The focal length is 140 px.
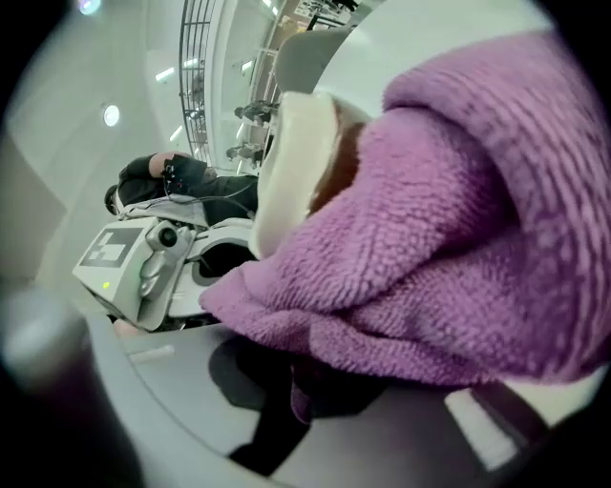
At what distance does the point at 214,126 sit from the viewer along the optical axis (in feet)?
10.498

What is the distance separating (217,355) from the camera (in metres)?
0.045

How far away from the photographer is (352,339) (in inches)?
1.98
